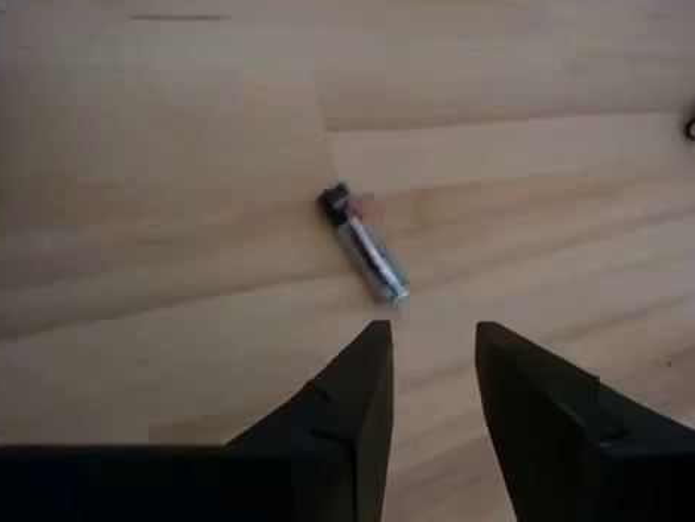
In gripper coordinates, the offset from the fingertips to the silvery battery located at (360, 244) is two centimetres left, zero centimetres up and six centimetres forward.
